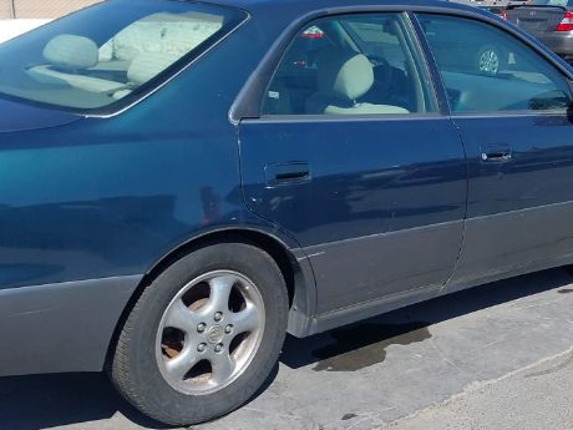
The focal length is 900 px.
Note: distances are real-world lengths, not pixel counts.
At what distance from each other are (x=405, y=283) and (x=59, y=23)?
201 centimetres

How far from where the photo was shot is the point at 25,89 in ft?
11.3

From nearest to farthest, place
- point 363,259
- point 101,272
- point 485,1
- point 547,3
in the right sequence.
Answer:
point 101,272
point 363,259
point 547,3
point 485,1

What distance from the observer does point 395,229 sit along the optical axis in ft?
12.4

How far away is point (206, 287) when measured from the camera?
3302 millimetres

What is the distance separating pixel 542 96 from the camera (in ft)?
15.0

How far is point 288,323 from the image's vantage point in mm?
3657

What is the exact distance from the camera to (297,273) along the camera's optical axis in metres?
3.54

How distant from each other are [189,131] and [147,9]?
0.99 meters

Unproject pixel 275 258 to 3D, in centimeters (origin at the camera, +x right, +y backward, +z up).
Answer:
(-4, -351, -17)

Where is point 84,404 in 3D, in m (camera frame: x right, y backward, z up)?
(-0.81, -3.56, -0.75)

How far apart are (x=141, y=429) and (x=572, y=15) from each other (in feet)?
46.8

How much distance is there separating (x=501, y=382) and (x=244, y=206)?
1.51 metres

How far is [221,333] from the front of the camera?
3.35 m

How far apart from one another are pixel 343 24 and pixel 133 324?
5.28 ft

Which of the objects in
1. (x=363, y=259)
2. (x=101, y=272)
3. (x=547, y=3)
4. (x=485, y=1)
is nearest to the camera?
(x=101, y=272)

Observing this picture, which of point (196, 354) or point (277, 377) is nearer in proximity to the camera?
point (196, 354)

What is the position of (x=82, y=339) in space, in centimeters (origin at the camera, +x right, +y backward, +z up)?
(-68, -298, -42)

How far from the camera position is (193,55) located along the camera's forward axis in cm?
334

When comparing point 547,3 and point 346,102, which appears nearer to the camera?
point 346,102

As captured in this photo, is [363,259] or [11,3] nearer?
[363,259]

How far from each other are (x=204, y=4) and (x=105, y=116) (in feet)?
3.06

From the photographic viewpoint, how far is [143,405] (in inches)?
127
